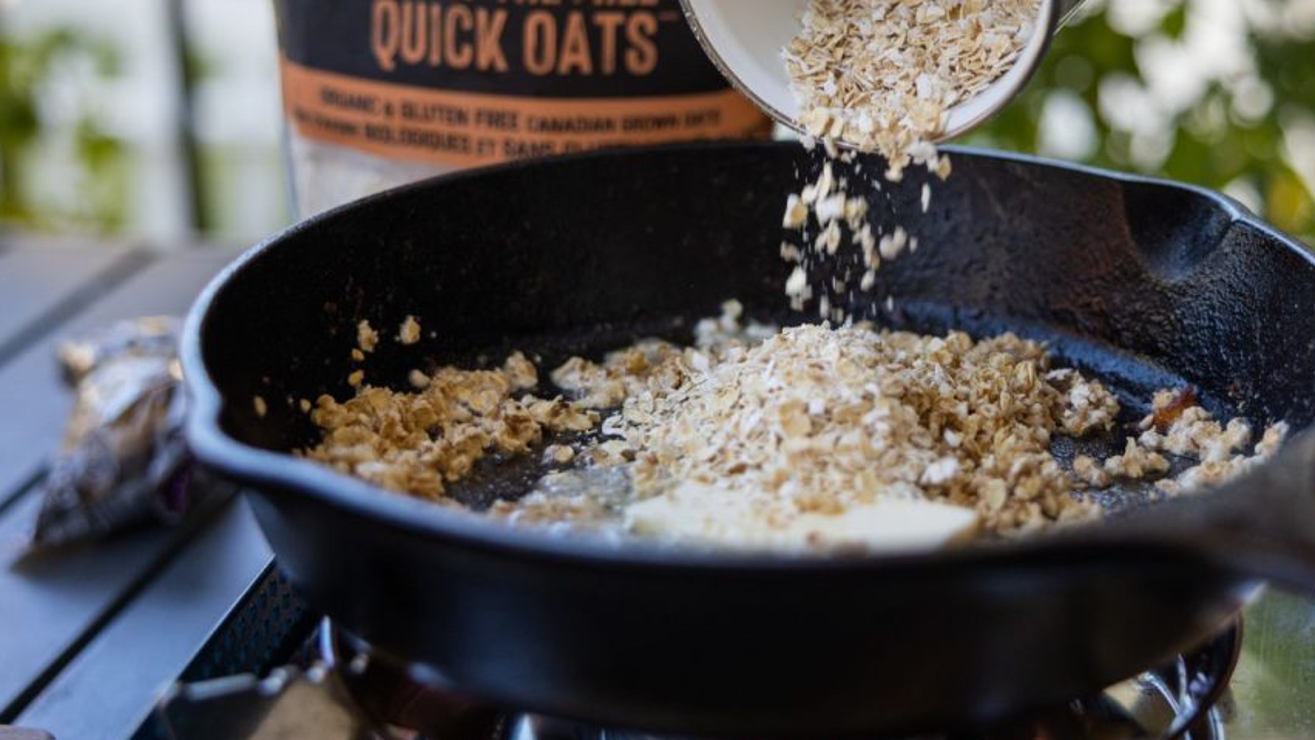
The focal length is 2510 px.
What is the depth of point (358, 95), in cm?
65.2
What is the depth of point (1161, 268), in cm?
61.1
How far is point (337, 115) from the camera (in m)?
0.66
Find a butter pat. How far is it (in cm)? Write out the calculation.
Position in the image: (798, 530)
Endpoints: (624, 515), (976, 530)
Apparent size = sqrt((976 - 624)^2 + (530 - 515)^2) = 352 px
Real size ≈ 7.1 cm
Distance = focal length * real size / apparent size = 2510 * 7.1 / 352 = 50.6 cm
